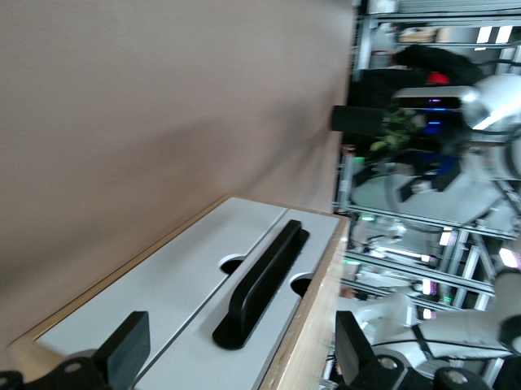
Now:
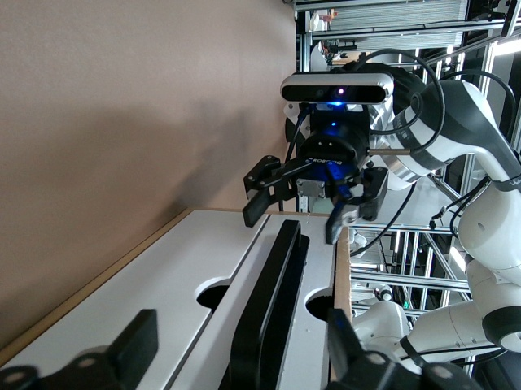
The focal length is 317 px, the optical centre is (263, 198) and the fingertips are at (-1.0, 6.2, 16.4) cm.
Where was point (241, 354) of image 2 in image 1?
[235, 305]
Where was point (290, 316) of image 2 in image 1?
[276, 288]
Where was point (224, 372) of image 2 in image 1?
[227, 314]
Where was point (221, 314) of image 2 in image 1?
[233, 279]
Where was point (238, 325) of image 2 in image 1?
[236, 287]
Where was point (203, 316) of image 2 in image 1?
[221, 278]
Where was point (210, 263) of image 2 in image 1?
[233, 243]
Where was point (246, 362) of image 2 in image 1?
[237, 310]
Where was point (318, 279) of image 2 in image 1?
[306, 266]
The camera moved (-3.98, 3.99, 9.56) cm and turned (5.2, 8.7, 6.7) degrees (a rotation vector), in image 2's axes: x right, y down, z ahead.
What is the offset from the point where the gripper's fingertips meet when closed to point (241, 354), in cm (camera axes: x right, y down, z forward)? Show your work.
Match in image 1: (235, 305)
Lens distortion: small
With the camera's turn undone = (235, 305) rotated by (-5.2, -8.7, -6.7) degrees = (199, 347)
Disparity in x = 199 - 241 = -42 px
Pixels from centre = 199 - 263 = -64 px
Depth = (focal length × move right - pixels from centre × move ahead) / disparity = (317 × (-3.98) - (-64) × 9.56) / (-42) = (-1261.66 - (-611.84)) / (-42) = -649.82 / (-42) = 15.5 cm
Right of the camera = (x - centre x) × depth / focal length = (241 - 263) × 15.5 / 317 = -1.1 cm
Down from the camera = (y - centre y) × depth / focal length = (354 - 198) × 15.5 / 317 = 7.6 cm
Offset = (right, down, depth) - fingertips = (-1.1, 7.6, 15.5) - (-1.0, 6.2, 16.4) = (-0.1, 1.4, -0.9) cm
Between the fingers? maybe
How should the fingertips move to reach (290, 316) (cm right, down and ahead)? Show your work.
Match in image 1: (276, 288)
Lens distortion: small
With the camera's turn undone = (276, 288) rotated by (-5.2, -8.7, -6.7) degrees = (240, 321)
Disparity in x = 240 - 290 = -50 px
Pixels from centre = 240 - 263 = -23 px
Depth = (focal length × move right - pixels from centre × move ahead) / disparity = (317 × (-3.98) - (-23) × 9.56) / (-50) = (-1261.66 - (-219.88)) / (-50) = -1041.78 / (-50) = 20.8 cm
Right of the camera = (x - centre x) × depth / focal length = (290 - 263) × 20.8 / 317 = 1.8 cm
Down from the camera = (y - centre y) × depth / focal length = (316 - 198) × 20.8 / 317 = 7.7 cm
Offset = (right, down, depth) - fingertips = (1.8, 7.7, 20.8) - (-1.0, 6.2, 16.4) = (2.8, 1.5, 4.4) cm
Between the fingers? no
